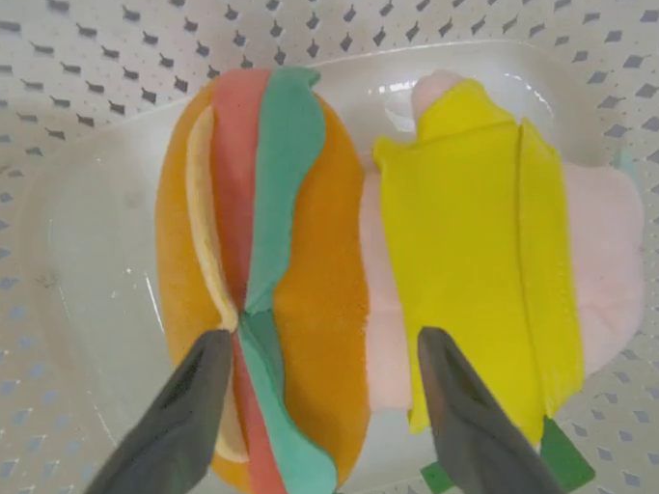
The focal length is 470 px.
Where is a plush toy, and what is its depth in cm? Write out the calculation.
Pixel: (474, 237)
Edges: (161, 293), (643, 281)
Size in pixels = √((643 − 161)² + (293 − 281)²) = 482 px
Actual size ≈ 14.7 cm
Depth = focal length × actual size / size in pixels = 470 × 14.7 / 482 = 14.3 cm
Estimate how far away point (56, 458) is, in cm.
18.6
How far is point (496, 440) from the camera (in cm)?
7.4
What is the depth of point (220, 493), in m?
0.23
